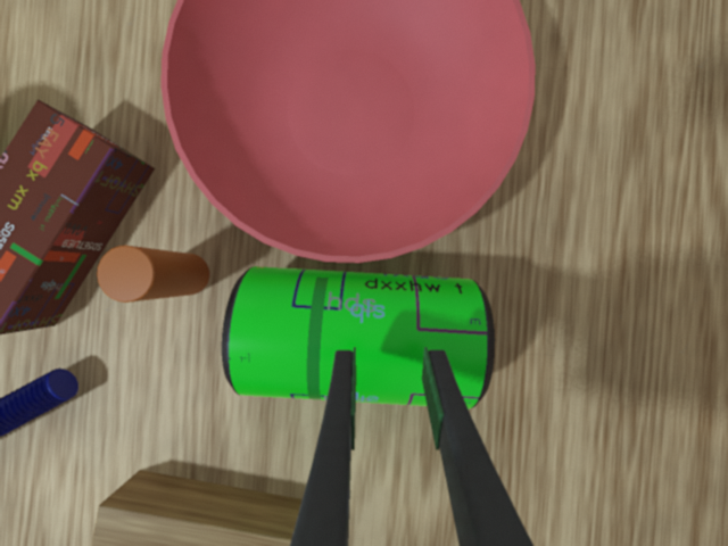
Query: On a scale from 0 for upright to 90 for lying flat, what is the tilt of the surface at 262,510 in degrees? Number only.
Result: 0
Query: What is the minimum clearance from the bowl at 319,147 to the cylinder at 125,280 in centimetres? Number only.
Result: 3
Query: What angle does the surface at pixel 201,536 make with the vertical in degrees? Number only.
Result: 90
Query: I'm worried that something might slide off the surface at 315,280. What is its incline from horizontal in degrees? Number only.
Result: 59
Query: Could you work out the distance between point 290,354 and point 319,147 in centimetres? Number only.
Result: 13
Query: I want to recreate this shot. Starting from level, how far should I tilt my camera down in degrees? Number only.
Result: 90
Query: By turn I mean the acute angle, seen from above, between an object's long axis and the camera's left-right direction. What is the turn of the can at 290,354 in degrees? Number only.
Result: 3
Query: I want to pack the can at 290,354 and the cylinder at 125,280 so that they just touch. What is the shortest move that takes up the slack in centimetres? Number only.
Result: 3
